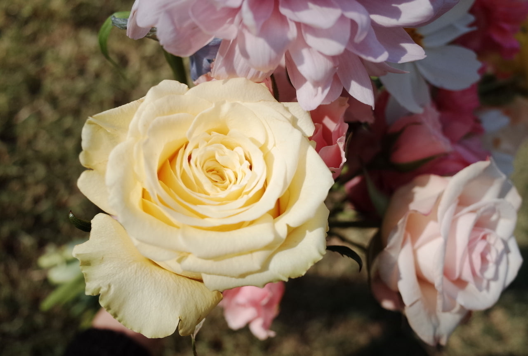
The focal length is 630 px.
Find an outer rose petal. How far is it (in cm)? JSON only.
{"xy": [140, 284], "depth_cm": 20.8}
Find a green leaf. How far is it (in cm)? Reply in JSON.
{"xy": [107, 33], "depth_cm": 28.2}
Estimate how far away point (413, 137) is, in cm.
28.4
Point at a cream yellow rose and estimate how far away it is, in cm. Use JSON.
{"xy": [198, 200], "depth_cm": 20.9}
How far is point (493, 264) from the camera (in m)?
0.278
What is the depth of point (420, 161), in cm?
28.6
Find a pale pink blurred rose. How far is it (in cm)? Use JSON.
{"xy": [447, 248], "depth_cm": 27.0}
